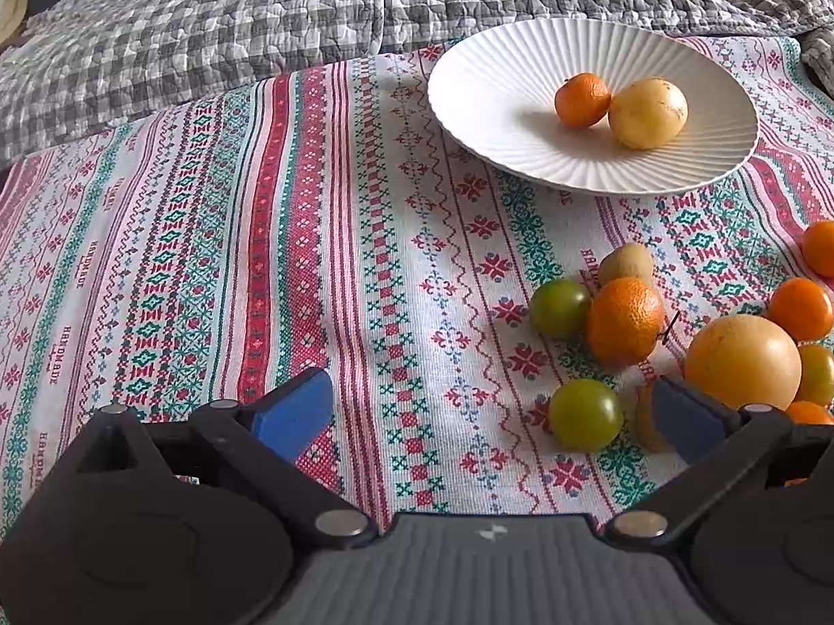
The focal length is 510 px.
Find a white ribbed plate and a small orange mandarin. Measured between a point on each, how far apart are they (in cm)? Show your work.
White ribbed plate: pixel (494, 86), depth ~ 33.4 cm
Small orange mandarin: pixel (581, 101), depth ~ 30.7 cm
Offset across the image ~ 5.8 cm
Depth offset = 33.4 - 30.7 = 2.7 cm
Total distance = sqrt(offset across the image**2 + depth offset**2) = sqrt(5.8**2 + 2.7**2) = 6.4 cm
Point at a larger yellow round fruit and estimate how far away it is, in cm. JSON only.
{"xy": [740, 359], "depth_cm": 17.6}
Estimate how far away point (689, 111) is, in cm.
31.9
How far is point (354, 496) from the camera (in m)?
0.175
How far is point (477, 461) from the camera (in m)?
0.185
